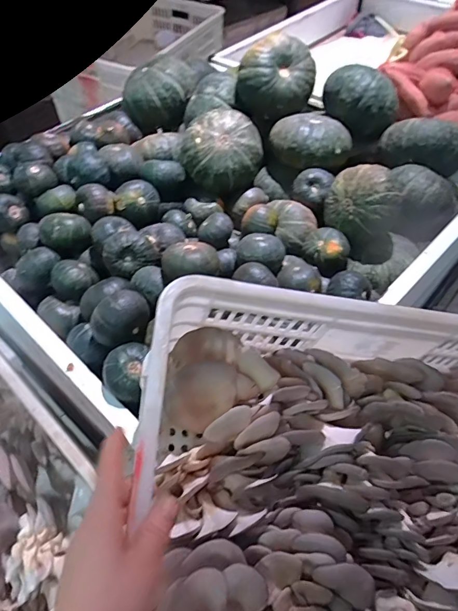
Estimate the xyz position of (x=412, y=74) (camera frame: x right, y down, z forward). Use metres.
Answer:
(0.475, -0.599, 1.075)

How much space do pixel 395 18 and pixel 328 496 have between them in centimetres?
202.7

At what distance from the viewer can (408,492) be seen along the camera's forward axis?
0.547 meters

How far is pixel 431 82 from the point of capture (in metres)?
1.027

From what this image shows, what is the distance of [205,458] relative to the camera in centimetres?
45.7

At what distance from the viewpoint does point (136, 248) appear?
75.0 cm

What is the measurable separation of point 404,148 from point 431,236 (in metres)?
0.204

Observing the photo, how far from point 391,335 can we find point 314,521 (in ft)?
0.829

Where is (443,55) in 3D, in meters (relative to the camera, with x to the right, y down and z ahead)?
(0.601, -0.700, 1.161)

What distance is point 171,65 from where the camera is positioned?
3.624ft

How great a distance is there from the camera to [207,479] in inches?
17.22

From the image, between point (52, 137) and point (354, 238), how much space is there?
773 millimetres

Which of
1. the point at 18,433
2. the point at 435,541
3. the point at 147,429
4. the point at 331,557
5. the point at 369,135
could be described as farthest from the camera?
the point at 369,135

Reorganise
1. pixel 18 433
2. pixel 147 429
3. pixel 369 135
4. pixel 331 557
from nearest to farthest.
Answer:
1. pixel 147 429
2. pixel 331 557
3. pixel 18 433
4. pixel 369 135

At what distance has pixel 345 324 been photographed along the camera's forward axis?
527mm

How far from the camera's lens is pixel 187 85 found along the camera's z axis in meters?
1.100

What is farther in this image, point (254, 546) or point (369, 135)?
point (369, 135)

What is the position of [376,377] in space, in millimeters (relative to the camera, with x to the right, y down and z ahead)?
(213, 105, 599)

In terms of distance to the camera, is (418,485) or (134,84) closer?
(418,485)

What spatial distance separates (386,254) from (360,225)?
0.293ft

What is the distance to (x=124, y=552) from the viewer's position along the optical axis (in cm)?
28.1

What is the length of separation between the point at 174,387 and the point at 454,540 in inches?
14.83

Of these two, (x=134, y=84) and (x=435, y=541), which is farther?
(x=134, y=84)
